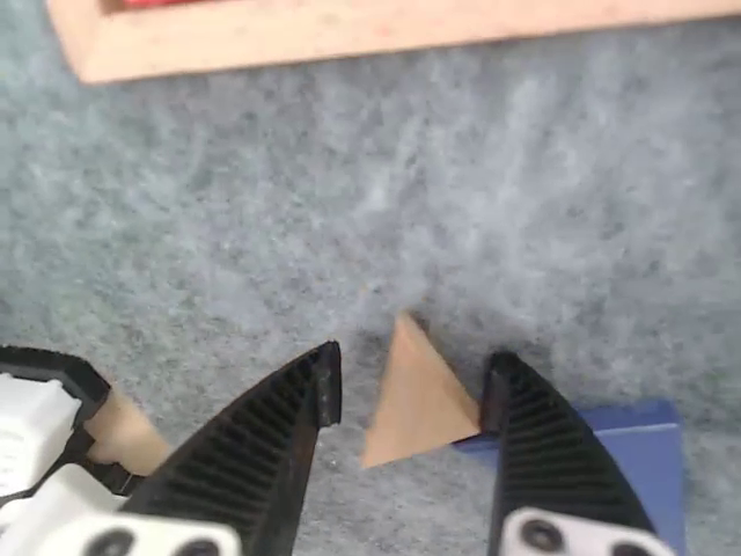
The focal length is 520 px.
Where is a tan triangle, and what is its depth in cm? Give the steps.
Pixel: (425, 411)
Opposite edges: (381, 389), (477, 414)
Size in the image = √((477 − 381)² + (414 − 389)²) = 99 px
Actual size ≈ 2.3 cm
Depth = focal length × actual size / size in the image = 520 × 2.3 / 99 = 12.1 cm
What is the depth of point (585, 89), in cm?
8.1
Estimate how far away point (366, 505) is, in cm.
14.9
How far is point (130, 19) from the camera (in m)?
0.08
